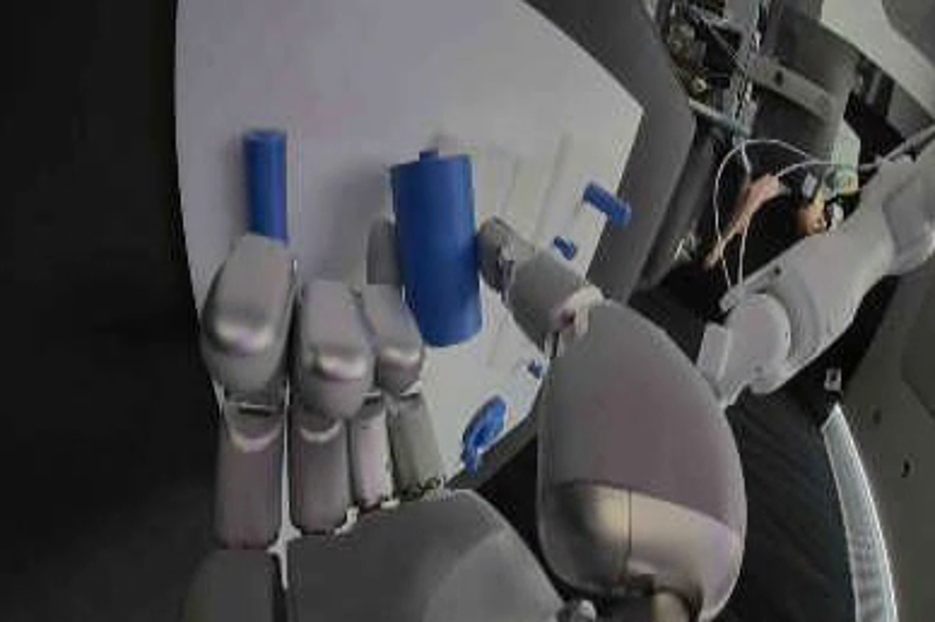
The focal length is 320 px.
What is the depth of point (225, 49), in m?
0.076
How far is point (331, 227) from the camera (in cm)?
13.6
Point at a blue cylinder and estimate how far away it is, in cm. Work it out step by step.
Location: (434, 230)
Opposite edges: (399, 252), (476, 246)
Apparent size = √((476 − 399)² + (252 − 246)²) = 77 px
Physical size ≈ 3.2 cm
Depth = focal length × physical size ÷ apparent size = 320 × 3.2 ÷ 77 = 13.3 cm
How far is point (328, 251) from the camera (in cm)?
14.0
